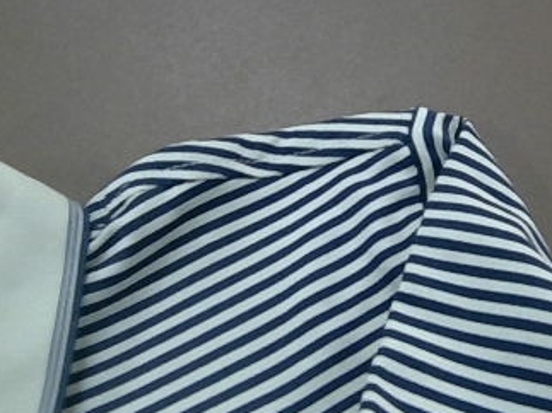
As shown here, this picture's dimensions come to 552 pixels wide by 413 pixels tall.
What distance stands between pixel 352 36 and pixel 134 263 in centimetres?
11.5

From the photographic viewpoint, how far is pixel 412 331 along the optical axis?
216 mm

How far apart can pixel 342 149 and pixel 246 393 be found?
82 mm

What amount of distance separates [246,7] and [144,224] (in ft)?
0.332

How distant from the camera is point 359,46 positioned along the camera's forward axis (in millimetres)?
281

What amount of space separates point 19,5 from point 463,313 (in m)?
0.200

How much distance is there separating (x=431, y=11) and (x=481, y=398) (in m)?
0.147

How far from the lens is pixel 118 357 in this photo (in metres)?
0.232

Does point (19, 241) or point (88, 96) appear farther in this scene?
point (88, 96)

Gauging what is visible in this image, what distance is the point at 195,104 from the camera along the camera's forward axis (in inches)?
10.84

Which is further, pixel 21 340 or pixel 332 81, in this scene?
pixel 332 81

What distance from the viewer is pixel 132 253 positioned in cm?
23.4

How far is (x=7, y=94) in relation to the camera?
0.283 meters

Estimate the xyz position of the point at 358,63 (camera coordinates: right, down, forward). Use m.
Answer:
(0.029, -0.051, 0.278)

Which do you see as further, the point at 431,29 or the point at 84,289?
the point at 431,29

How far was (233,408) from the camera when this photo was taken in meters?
0.221

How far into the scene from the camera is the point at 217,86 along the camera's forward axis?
0.913 feet

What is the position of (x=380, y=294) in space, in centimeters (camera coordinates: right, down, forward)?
(3.1, 2.6, 23.2)

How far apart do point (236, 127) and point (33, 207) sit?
2.79 inches

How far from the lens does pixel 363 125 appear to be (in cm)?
25.5

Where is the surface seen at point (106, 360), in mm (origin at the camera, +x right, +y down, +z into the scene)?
(-48, 44, 233)
